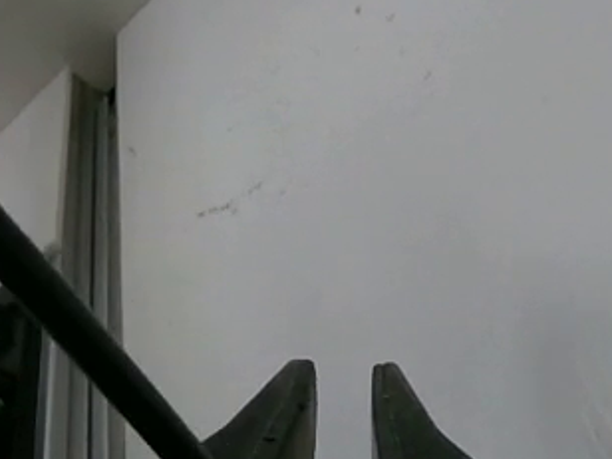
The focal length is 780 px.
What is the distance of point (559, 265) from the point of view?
8.13 inches

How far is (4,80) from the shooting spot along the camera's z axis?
57.3 cm

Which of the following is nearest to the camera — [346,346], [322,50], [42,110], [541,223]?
[541,223]

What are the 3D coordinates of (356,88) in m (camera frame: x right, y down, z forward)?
(0.021, -0.057, 0.321)

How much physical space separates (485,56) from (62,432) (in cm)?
23.9

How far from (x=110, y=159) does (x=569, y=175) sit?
0.343 m

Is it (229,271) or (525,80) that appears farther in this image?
(229,271)

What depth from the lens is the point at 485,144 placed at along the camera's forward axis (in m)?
0.251

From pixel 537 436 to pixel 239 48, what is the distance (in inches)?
11.27

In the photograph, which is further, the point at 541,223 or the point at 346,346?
the point at 346,346

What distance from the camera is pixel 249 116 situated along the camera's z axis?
1.216 feet

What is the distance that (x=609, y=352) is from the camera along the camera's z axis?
0.183 metres

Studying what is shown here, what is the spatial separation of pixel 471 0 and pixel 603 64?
7.8cm

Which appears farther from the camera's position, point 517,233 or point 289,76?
point 289,76

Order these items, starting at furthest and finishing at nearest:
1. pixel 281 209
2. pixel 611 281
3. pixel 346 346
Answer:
pixel 281 209, pixel 346 346, pixel 611 281

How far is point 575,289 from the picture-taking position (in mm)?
199

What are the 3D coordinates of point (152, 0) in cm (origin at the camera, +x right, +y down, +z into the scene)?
(-10.4, -15.5, 55.1)

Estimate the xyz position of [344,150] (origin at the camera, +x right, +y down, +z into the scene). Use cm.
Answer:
(1.5, -3.0, 30.4)

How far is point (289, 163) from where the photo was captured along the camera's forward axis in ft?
1.070

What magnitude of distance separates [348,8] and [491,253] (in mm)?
173

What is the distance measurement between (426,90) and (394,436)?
0.205 meters

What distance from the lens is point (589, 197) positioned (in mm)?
211

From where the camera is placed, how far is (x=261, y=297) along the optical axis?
0.293m
